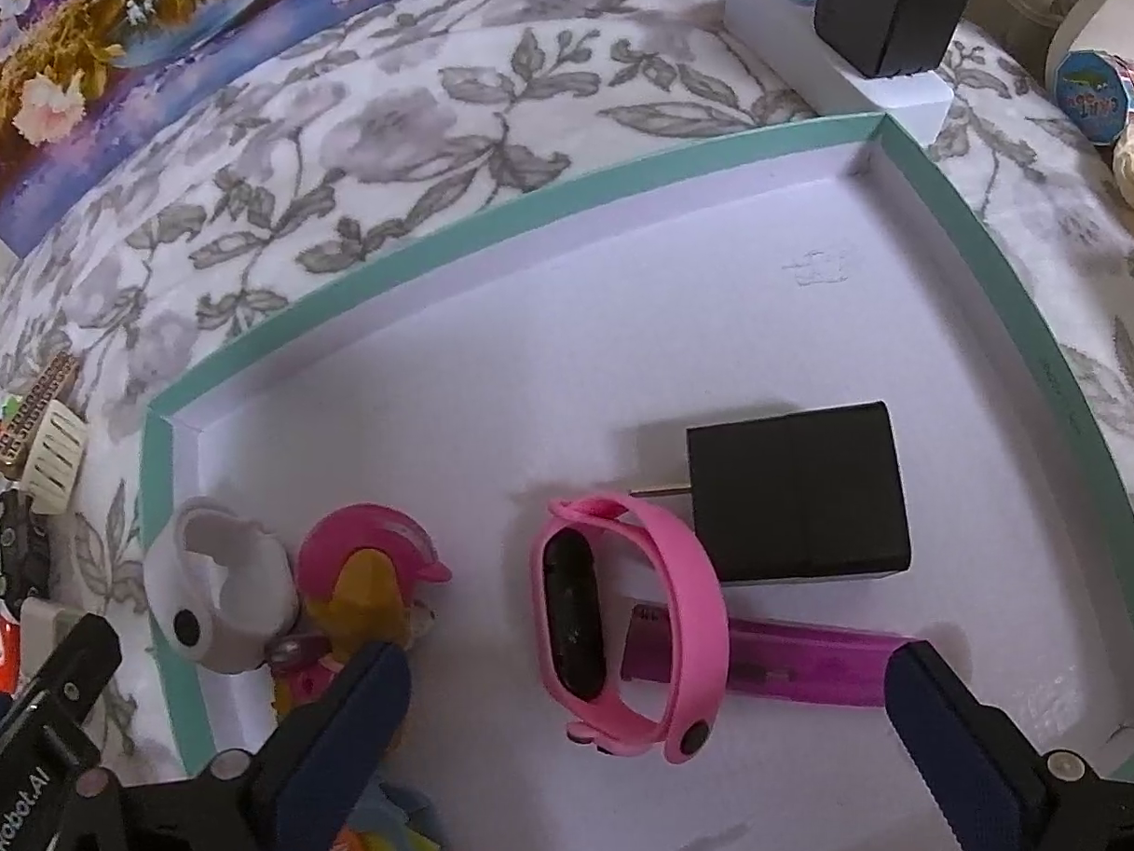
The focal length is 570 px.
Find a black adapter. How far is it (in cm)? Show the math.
Pixel: (795, 497)
Edge pixels: (785, 415), (808, 578)
Size in the image = √((808 - 785)² + (578 - 415)²) = 165 px
Real size ≈ 3.9 cm
Depth = focal length · real size / size in the image = 570 · 3.9 / 165 = 13.5 cm
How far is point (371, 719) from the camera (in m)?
0.088
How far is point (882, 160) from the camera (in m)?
0.170
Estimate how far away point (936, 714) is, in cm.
8.2
